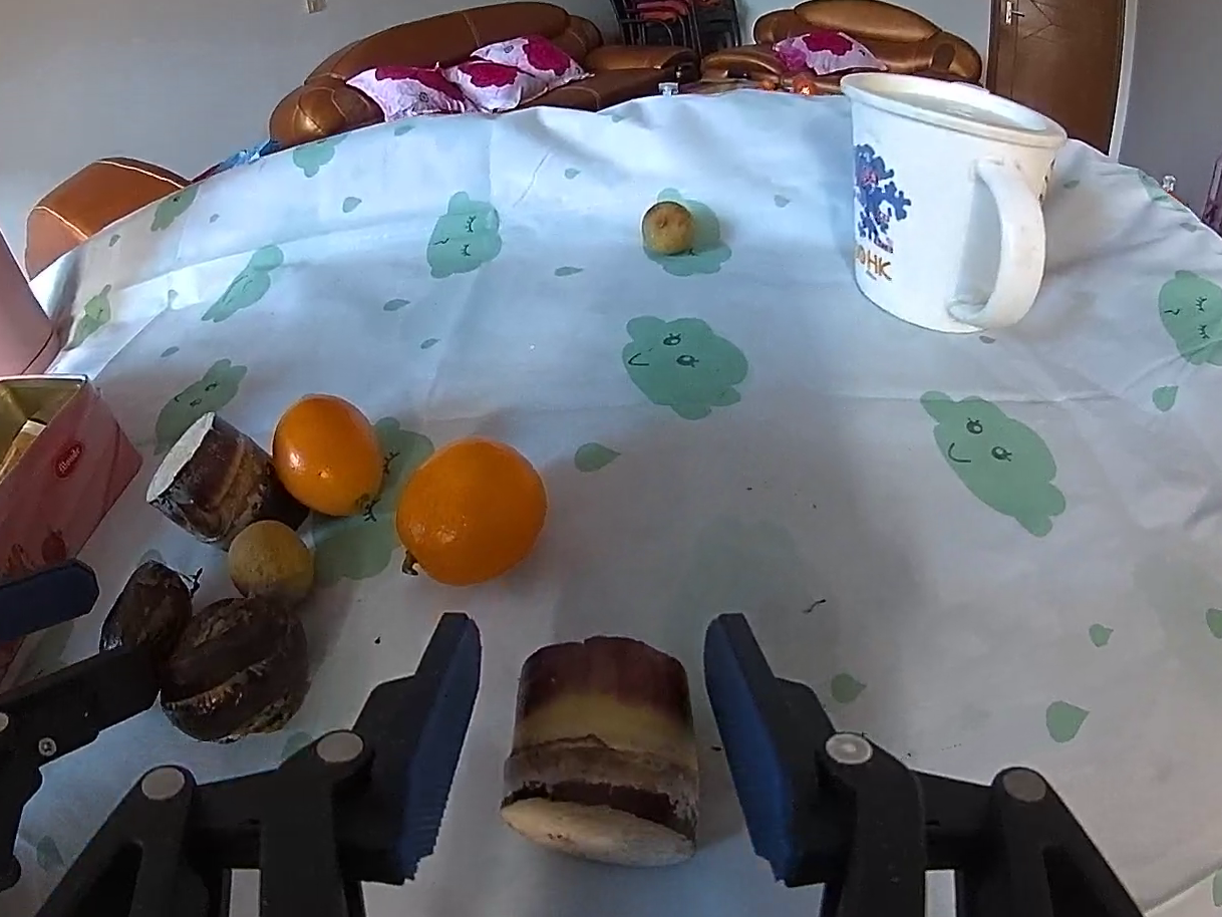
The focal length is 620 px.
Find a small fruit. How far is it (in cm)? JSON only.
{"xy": [472, 510], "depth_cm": 14.9}
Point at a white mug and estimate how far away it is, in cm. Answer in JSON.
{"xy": [951, 162], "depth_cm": 17.3}
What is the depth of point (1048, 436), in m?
0.176
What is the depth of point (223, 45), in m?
1.789
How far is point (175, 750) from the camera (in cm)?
12.9
